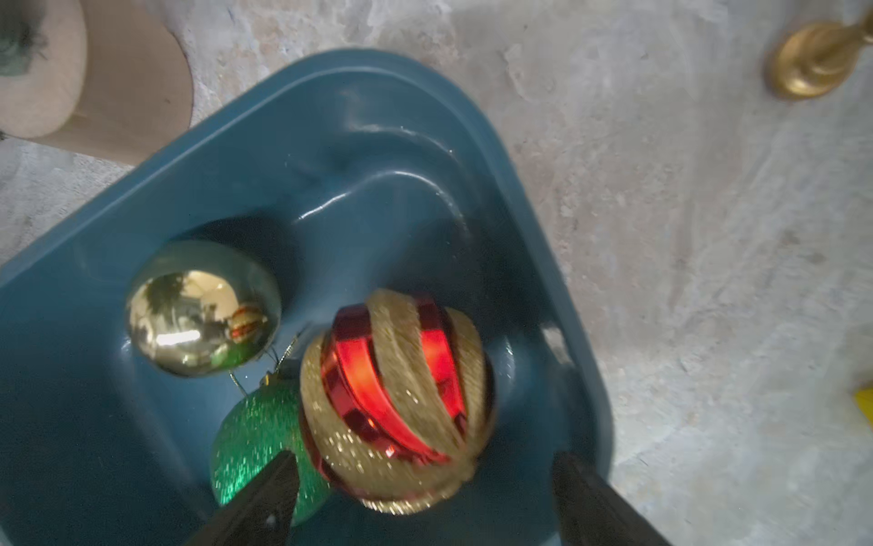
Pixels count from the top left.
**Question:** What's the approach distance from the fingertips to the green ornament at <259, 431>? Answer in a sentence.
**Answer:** The fingertips would come level with the green ornament at <259, 431> after a forward move of 2.9 centimeters.

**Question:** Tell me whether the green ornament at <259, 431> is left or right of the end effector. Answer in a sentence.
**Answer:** Relative to the gripper, the green ornament at <259, 431> is on the left.

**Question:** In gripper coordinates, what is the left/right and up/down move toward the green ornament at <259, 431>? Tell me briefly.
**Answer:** You'd move 7.3 centimeters to the left and 2.4 centimeters down.

